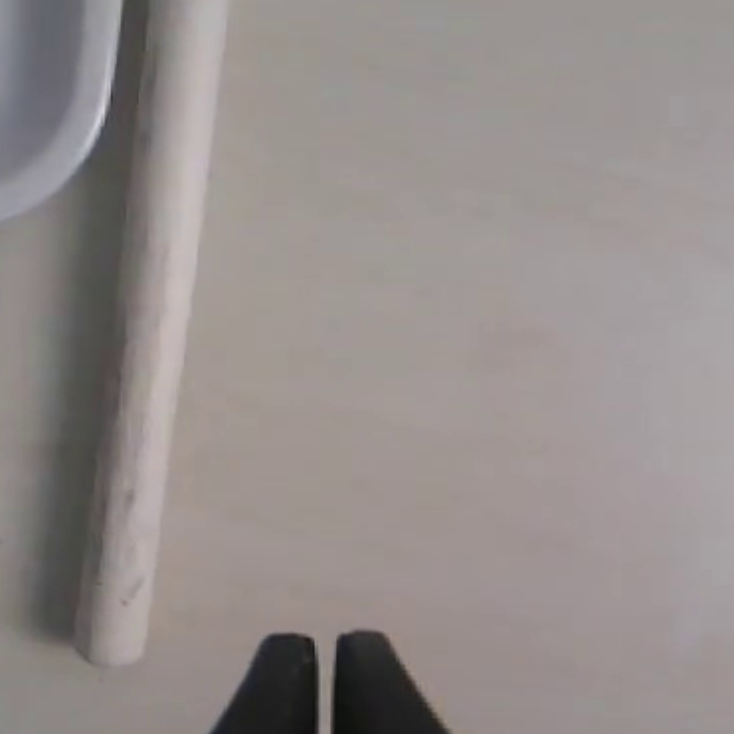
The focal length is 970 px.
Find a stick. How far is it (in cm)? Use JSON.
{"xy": [165, 109], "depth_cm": 18.7}
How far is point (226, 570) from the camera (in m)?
0.21
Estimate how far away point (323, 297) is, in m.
0.20
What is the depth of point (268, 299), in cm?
20.0
